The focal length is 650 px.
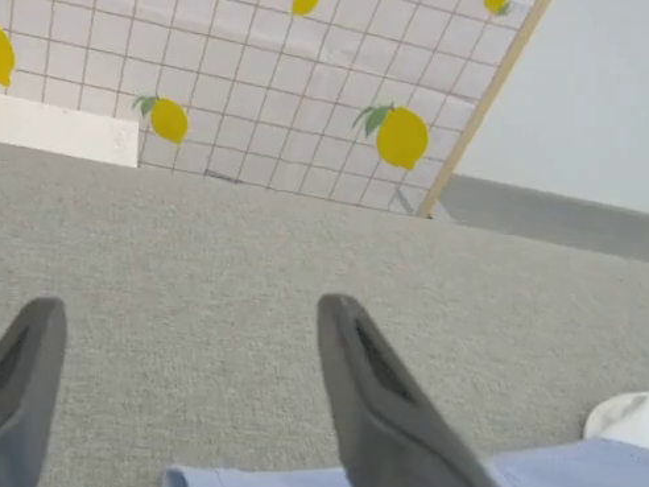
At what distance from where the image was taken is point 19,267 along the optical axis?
269 mm

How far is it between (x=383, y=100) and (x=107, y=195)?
0.60 meters

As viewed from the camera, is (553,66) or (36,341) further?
(553,66)

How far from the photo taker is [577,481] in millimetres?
274

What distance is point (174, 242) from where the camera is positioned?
32.5cm

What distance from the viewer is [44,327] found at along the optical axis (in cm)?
9.5

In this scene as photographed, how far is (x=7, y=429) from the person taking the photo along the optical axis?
0.250ft

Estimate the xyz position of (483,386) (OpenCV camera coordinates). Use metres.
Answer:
(0.070, 0.065, 0.321)

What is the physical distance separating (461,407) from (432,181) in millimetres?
701

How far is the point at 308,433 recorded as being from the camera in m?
0.26

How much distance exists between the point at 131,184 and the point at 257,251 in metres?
0.08

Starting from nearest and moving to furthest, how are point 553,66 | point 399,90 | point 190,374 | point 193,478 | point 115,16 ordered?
point 193,478 → point 190,374 → point 115,16 → point 399,90 → point 553,66

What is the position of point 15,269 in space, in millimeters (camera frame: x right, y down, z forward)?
(-135, 11, 267)

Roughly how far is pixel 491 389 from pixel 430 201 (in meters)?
0.69

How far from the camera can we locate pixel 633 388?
1.209 ft

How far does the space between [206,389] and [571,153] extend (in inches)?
43.10

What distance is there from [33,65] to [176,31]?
0.18 m

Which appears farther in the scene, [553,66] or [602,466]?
[553,66]

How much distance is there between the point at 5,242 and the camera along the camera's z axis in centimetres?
27.9

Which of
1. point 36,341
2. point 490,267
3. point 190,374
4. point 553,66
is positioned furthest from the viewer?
point 553,66

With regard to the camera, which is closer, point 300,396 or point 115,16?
point 300,396

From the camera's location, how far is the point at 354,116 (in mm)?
890

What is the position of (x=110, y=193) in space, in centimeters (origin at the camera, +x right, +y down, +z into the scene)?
(-11.5, -2.8, 34.2)
